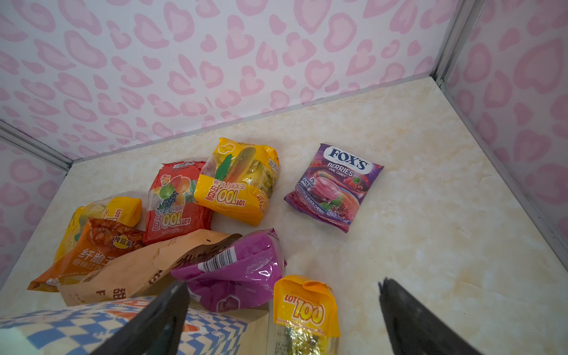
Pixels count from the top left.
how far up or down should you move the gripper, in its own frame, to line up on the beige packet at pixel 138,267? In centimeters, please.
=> down: 17.3 cm
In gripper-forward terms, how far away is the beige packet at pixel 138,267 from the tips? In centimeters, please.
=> 16.3 cm
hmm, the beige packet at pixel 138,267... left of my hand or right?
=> left
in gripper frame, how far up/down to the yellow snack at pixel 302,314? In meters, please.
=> down: 0.116 m
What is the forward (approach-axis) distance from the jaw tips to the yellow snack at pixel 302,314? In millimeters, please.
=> 59 mm
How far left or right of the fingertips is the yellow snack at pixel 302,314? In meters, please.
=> right: 0.022 m
